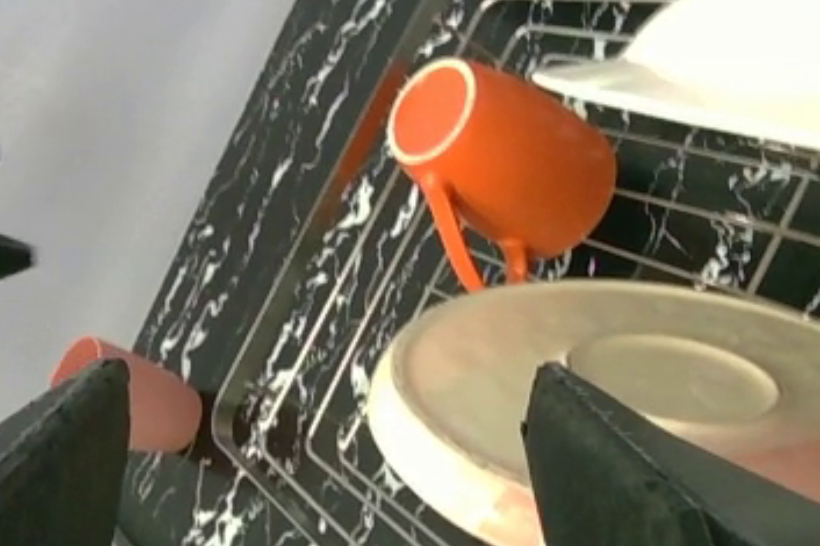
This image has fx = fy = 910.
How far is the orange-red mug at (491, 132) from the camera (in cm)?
48.0
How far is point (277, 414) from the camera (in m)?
0.663
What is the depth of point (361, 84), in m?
0.743
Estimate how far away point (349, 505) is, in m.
0.574
